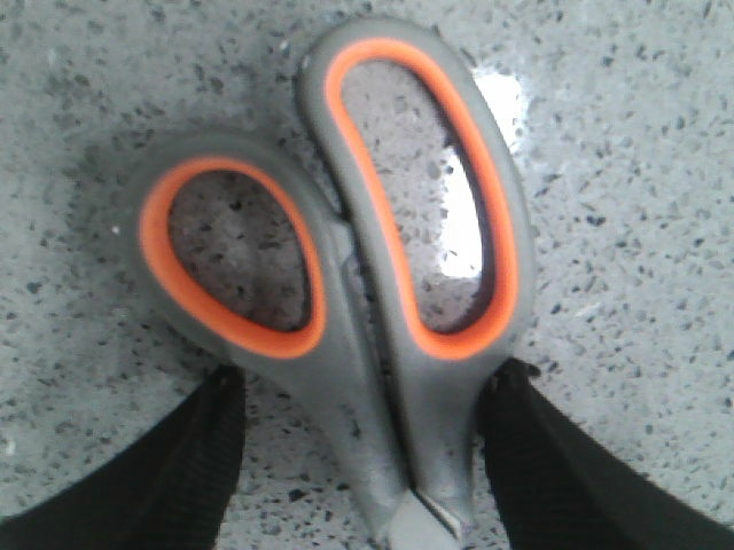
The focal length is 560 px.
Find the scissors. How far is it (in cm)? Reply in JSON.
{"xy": [408, 480], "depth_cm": 12.3}
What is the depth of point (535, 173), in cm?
12.0
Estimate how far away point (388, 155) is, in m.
0.119
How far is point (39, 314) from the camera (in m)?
0.122
